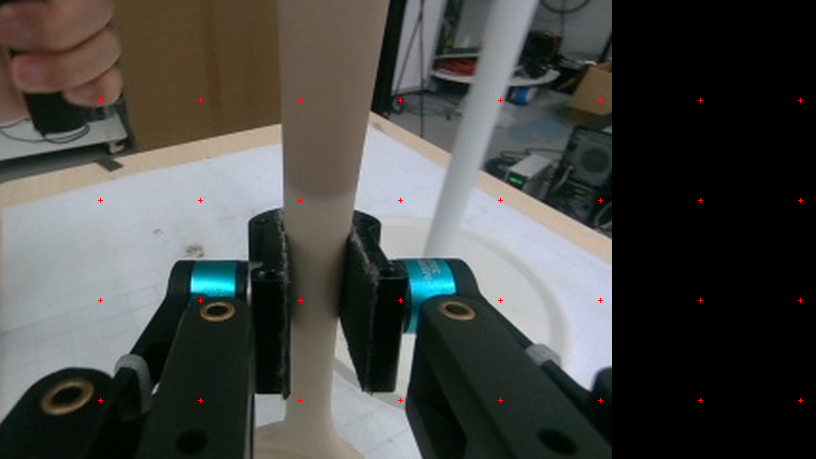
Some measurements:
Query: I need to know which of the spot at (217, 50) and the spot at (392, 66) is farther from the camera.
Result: The spot at (217, 50).
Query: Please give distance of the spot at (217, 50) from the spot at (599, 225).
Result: 5.3 feet.
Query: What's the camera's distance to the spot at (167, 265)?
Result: 1.2 feet.
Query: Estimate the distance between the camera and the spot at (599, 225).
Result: 5.2 feet.
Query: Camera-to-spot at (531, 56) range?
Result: 8.9 feet.
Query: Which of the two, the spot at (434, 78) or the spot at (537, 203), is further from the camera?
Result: The spot at (434, 78).
